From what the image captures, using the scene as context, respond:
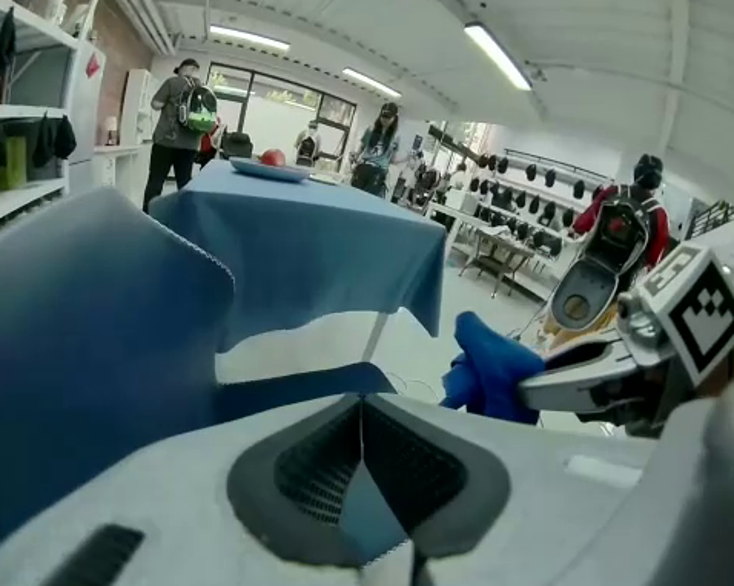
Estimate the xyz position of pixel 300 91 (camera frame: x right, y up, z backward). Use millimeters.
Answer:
(-1406, 4318, -3840)

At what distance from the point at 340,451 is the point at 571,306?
165.7cm

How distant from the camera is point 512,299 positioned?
2.68m

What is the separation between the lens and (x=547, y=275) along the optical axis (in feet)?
9.70

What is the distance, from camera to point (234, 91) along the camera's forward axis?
3.19 m

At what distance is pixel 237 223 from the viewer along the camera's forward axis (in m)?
0.33

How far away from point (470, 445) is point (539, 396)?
0.15 metres

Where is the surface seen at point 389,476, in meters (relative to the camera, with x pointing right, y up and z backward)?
(0.010, -0.081, -0.087)

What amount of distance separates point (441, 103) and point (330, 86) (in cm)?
244.9

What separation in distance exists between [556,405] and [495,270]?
124.76 inches

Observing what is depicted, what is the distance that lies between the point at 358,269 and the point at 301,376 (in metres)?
0.28

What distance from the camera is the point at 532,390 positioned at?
6.35 inches

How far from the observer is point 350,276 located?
542mm

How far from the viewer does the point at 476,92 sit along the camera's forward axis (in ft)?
9.96

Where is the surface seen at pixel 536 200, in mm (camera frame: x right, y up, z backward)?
(2509, 1340, -2836)

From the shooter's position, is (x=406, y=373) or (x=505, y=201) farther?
(x=505, y=201)

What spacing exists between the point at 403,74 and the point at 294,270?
188.08 inches

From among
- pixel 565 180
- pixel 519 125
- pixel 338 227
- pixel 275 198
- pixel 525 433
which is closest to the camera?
pixel 525 433

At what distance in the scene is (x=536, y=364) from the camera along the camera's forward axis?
0.18 metres

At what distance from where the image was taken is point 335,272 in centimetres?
50.8

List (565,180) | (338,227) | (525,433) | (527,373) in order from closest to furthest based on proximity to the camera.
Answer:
(525,433) < (527,373) < (338,227) < (565,180)

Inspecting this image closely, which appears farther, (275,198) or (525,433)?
(275,198)

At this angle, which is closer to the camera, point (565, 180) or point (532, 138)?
point (565, 180)
